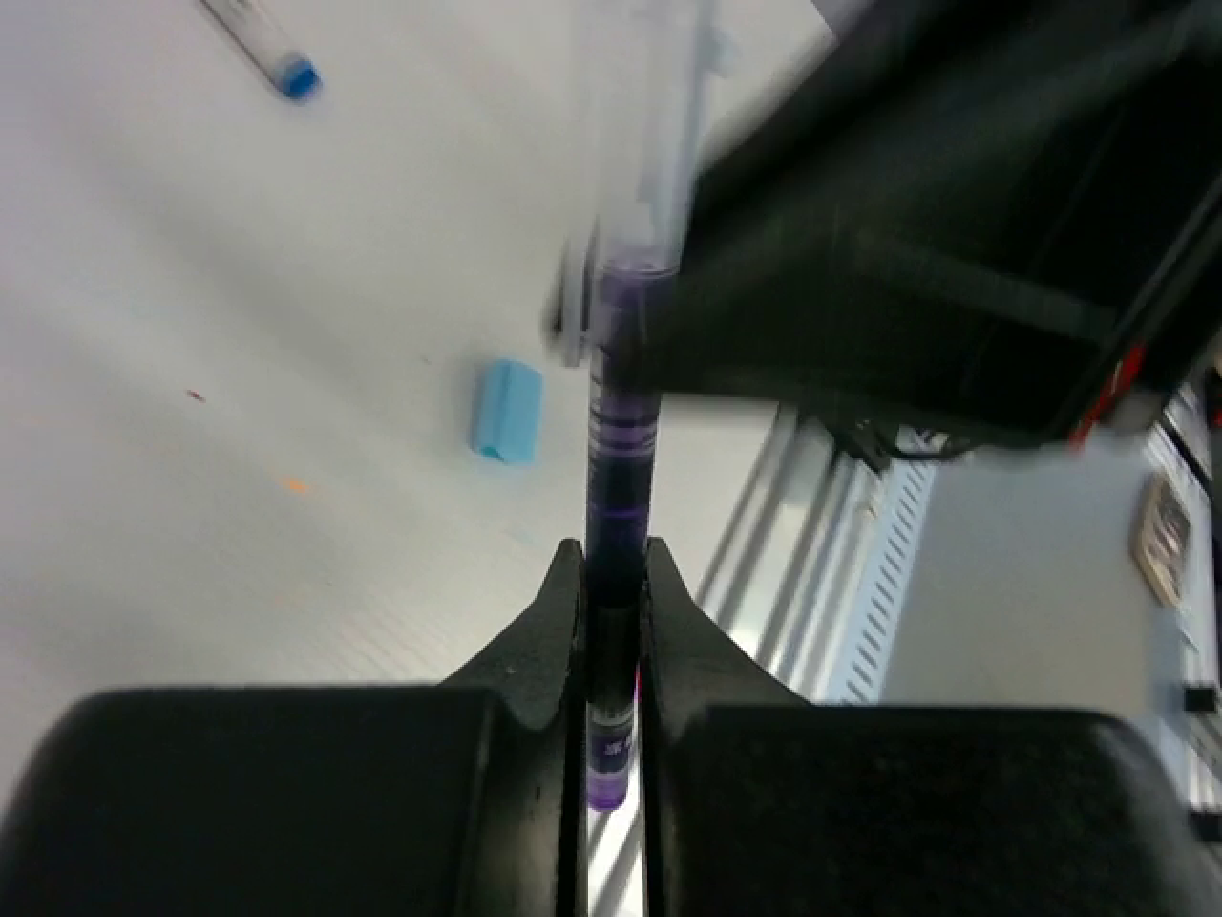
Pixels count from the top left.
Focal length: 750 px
the stubby light-blue cap near (510, 390) width (real): 0.025 meters
depth at the stubby light-blue cap near (510, 390): 0.294 meters
